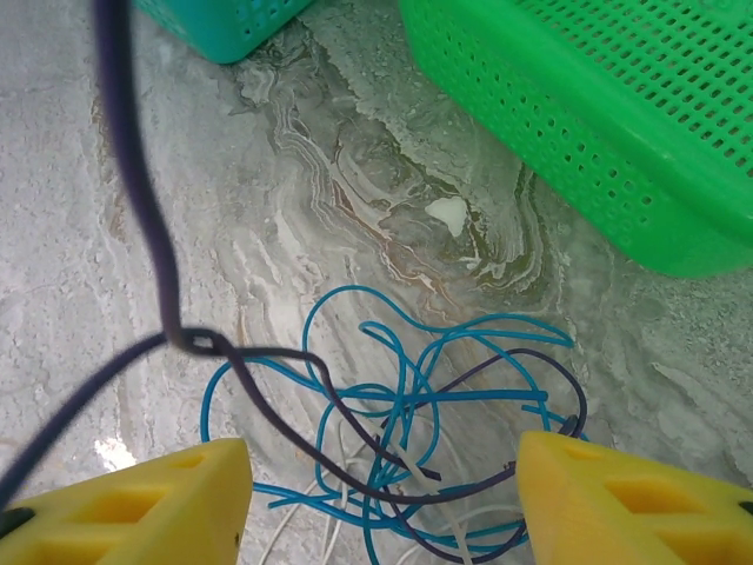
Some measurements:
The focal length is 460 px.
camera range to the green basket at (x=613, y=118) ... 5 in
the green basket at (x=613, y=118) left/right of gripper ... Right
